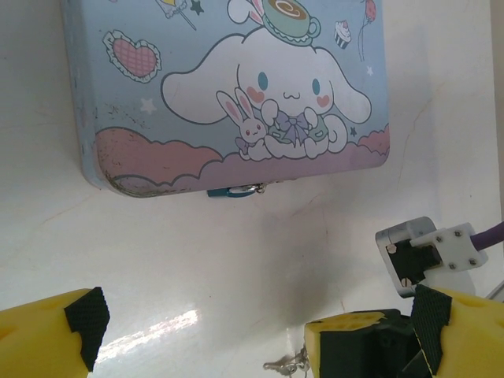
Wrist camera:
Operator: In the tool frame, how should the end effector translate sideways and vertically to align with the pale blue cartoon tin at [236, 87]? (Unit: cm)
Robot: Left 0.9 centimeters, up 5.4 centimeters.
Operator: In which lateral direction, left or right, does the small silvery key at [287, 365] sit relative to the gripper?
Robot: Right.
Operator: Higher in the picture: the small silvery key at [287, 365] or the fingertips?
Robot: The fingertips.
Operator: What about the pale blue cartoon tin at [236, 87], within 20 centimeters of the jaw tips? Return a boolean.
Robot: True
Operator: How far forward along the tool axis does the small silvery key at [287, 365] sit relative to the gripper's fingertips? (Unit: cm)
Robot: Around 9.4 centimeters.
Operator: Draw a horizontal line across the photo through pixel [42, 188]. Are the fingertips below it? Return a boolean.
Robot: True.
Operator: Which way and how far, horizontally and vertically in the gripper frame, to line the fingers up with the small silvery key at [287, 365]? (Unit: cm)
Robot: Right 2.6 centimeters, down 16.6 centimeters.
